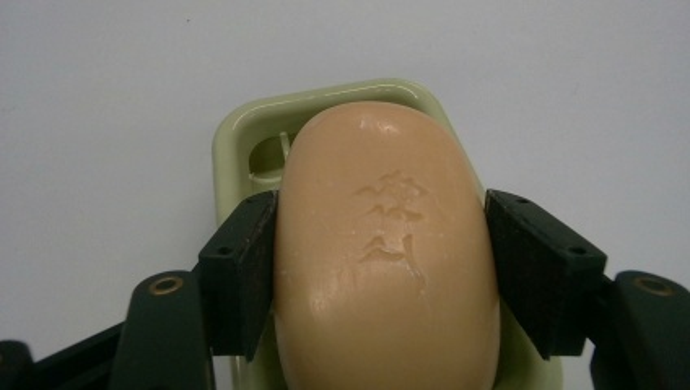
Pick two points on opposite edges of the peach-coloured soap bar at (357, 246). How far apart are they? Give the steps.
Physical size ≈ 5.1 cm
Opposite edges: (277, 246), (489, 246)
Size in the image = 489 − 277 = 212 px
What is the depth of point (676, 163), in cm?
15.8
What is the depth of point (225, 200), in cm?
10.9
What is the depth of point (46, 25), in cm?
19.8
